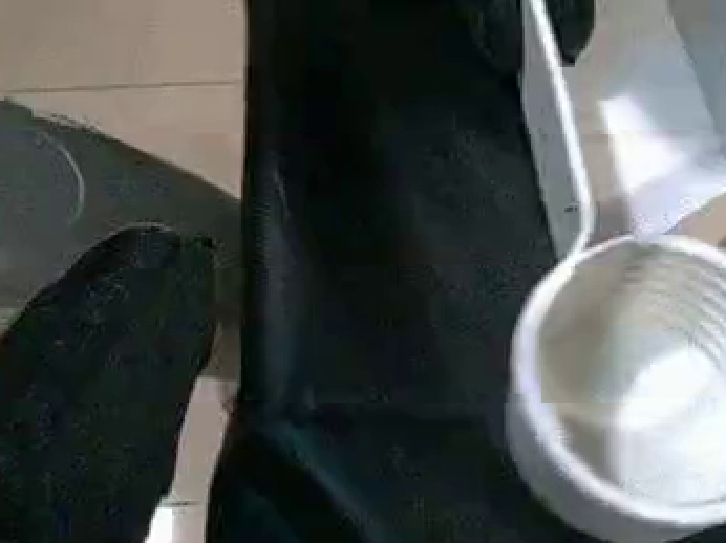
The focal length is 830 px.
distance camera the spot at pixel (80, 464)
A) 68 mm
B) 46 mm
A
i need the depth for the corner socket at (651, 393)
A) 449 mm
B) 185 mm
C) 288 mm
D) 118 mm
B
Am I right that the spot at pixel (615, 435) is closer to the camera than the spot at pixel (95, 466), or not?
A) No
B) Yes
A
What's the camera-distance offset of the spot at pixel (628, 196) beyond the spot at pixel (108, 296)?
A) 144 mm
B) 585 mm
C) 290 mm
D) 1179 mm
A
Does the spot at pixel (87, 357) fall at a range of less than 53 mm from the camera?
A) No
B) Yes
A
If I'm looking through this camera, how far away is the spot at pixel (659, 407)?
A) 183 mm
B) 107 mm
A
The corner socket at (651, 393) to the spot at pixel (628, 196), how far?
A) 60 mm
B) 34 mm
A
